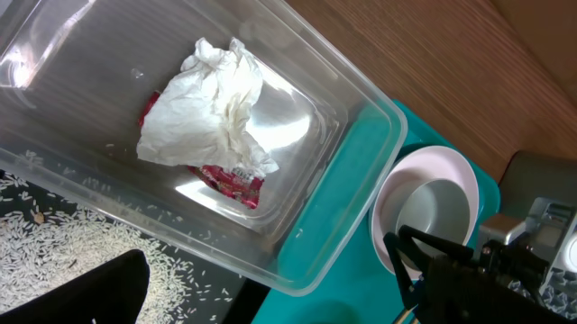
How far does the red sauce packet @ (235,184) sit from the gripper fingertips in m?
=> 0.192 m.
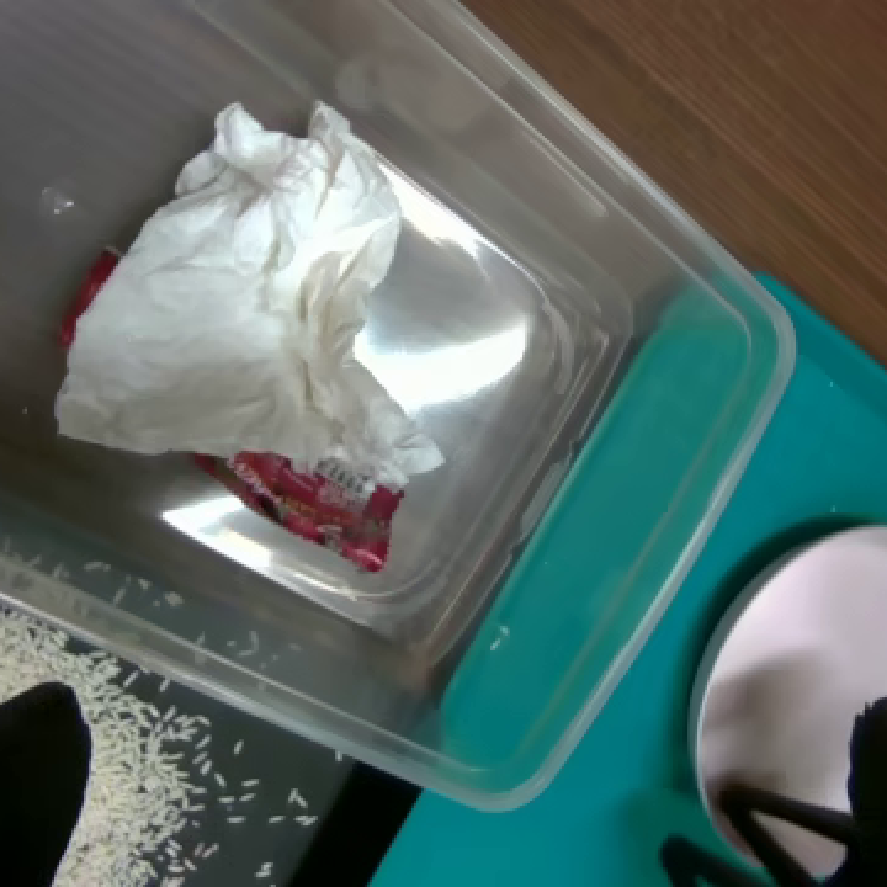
How far does the red sauce packet @ (326,503) sit from the gripper fingertips in m?
=> 0.187 m.
